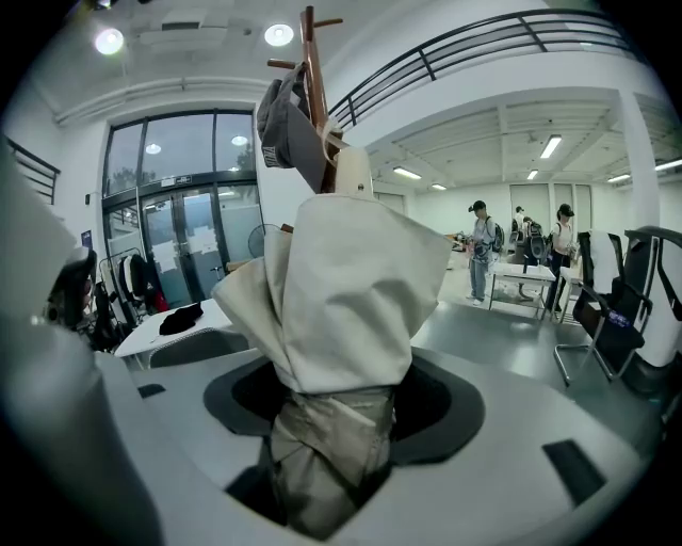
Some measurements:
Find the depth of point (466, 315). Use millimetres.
1374 mm
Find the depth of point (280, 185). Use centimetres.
320.3 cm
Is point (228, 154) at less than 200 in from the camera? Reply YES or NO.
YES
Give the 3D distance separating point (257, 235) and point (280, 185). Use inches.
48.7 in
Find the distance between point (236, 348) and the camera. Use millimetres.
552 mm
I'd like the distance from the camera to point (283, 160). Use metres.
0.227 m
